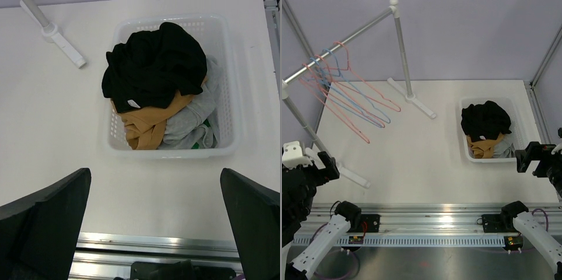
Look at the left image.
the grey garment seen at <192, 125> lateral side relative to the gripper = right
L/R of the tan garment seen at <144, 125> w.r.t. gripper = left
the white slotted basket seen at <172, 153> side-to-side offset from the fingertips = 0.032m right
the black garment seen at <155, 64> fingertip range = 0.320m
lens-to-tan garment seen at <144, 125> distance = 0.435m
